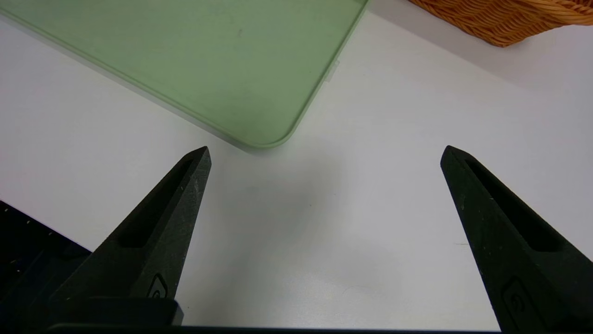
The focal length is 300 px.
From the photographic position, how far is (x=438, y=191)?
300mm

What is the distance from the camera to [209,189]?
27.5 cm

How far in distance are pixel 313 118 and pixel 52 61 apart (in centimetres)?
26.5

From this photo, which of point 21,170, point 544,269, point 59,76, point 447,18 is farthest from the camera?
point 447,18

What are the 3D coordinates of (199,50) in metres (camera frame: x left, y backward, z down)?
(0.104, -0.314, -0.124)

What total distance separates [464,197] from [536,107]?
0.341 meters

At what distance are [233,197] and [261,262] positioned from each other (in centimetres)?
6.3

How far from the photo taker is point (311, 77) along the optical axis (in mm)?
320

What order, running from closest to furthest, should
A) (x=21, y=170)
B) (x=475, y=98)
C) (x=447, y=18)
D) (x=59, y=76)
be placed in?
1. (x=21, y=170)
2. (x=59, y=76)
3. (x=475, y=98)
4. (x=447, y=18)

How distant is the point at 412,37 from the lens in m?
0.354

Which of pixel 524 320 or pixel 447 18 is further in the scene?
pixel 447 18

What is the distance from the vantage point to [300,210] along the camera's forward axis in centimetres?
27.9

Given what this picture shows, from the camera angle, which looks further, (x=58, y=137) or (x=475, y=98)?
(x=475, y=98)

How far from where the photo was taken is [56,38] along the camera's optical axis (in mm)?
299

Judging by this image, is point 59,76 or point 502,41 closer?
point 59,76

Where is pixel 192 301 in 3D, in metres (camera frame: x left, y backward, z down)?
(0.088, -0.247, 0.109)

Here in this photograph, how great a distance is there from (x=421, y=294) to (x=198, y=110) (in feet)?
0.889

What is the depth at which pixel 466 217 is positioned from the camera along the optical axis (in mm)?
97

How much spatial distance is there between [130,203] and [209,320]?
0.122 m

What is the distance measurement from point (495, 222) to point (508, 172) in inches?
11.42

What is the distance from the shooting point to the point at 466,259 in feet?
0.929

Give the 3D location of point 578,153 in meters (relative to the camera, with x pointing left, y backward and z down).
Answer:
(-0.314, -0.334, -0.018)

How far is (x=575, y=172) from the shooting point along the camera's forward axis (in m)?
0.326
